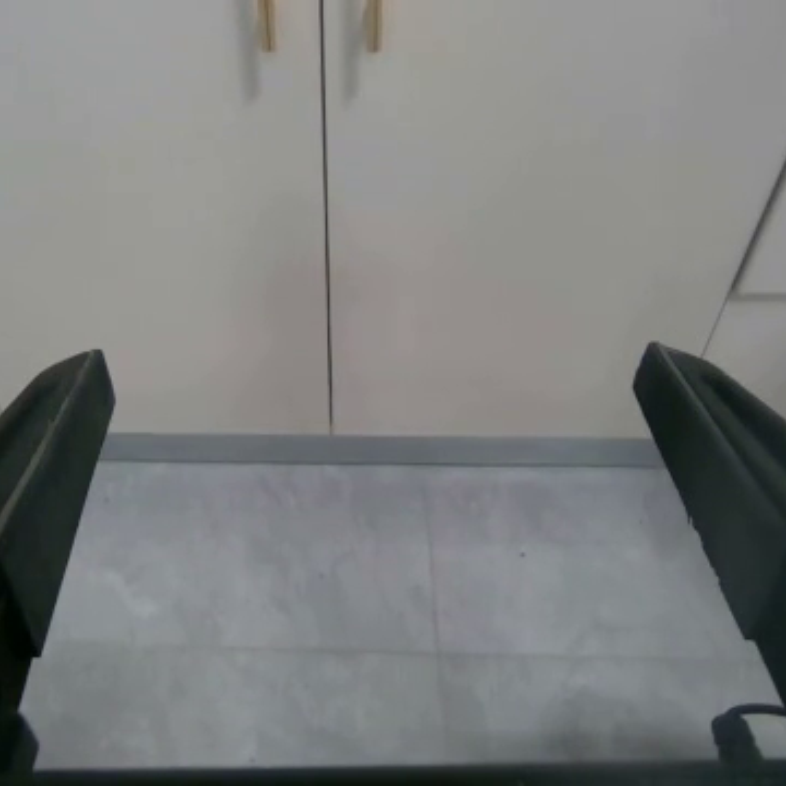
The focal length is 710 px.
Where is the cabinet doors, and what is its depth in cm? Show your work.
Pixel: (546, 197)
Edges: (330, 218), (758, 218)
Size in the image = 758 - 330 = 428 px
Real size ≈ 41.3 cm
Depth = focal length * real size / size in the image = 710 * 41.3 / 428 = 68.5 cm
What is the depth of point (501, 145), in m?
0.63
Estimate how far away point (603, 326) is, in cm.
77.0
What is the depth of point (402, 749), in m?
0.73
